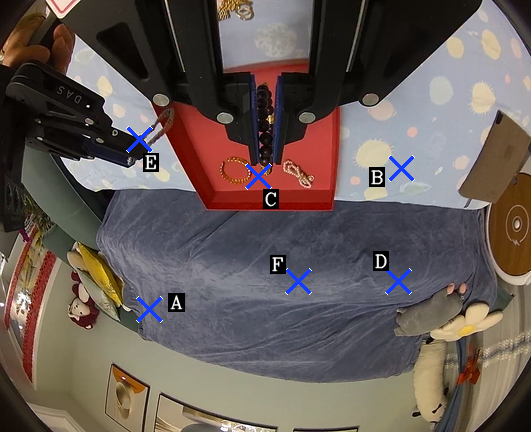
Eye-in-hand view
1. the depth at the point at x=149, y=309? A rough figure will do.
approx. 116 centimeters
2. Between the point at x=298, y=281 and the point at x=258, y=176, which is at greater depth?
the point at x=298, y=281
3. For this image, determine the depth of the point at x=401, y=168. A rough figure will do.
approx. 29 centimeters
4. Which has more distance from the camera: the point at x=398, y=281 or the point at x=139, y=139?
the point at x=398, y=281
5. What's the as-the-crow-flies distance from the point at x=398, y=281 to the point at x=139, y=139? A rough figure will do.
approx. 90 centimeters
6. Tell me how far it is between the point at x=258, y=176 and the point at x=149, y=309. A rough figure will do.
approx. 136 centimeters
